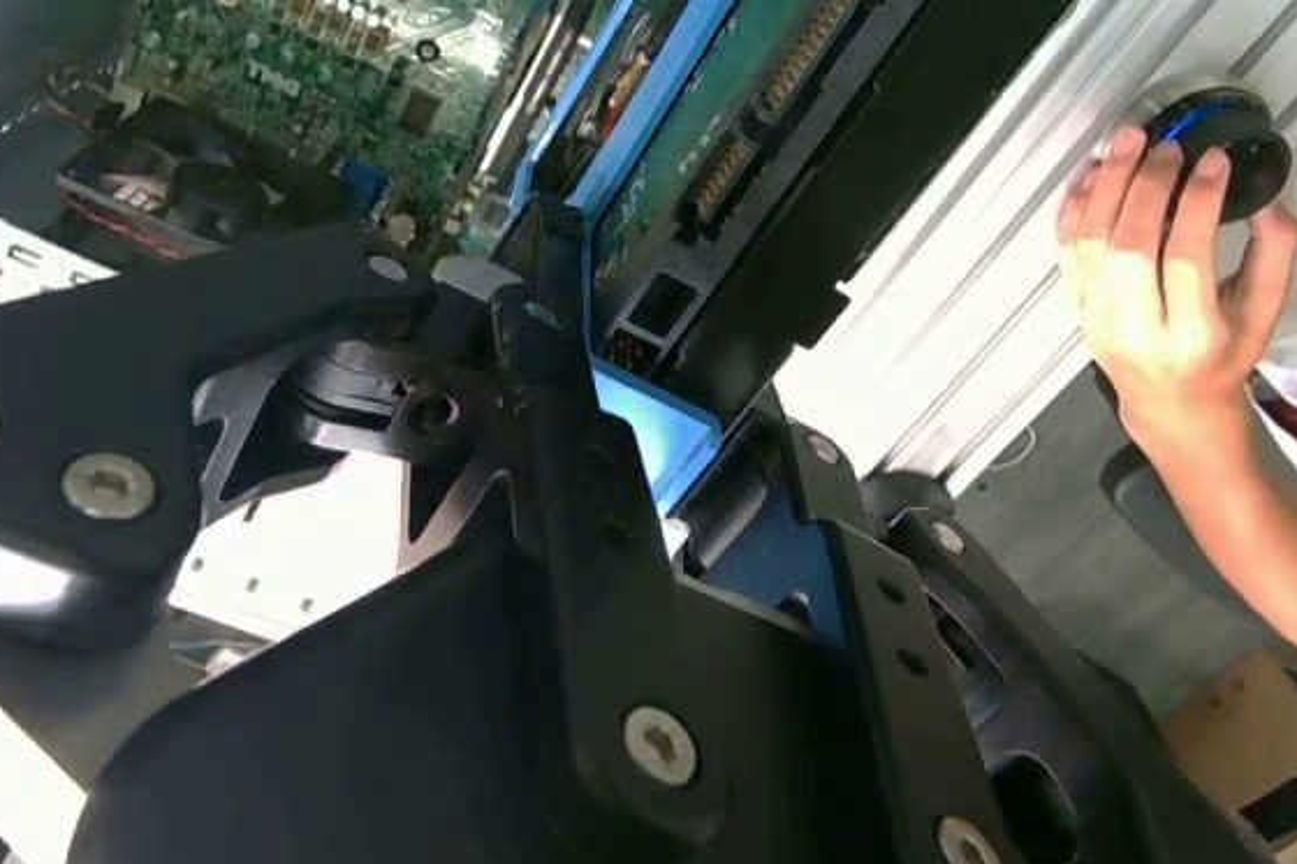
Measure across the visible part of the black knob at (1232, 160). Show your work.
Real span: about 6.2 cm
Edges: (1184, 99), (1267, 205)
Span in pixels = sqrt((1267 - 1184)^2 + (205 - 99)^2) = 135 px
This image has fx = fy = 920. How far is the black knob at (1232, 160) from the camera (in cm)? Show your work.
Depth = focal length * real span / span in pixels = 920 * 6.2 / 135 = 42.3 cm
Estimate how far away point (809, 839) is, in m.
0.070
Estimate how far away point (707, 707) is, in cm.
6.9
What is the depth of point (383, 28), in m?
0.423
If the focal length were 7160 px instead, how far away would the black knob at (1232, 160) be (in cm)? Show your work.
Depth = focal length * real span / span in pixels = 7160 * 6.2 / 135 = 328.8 cm
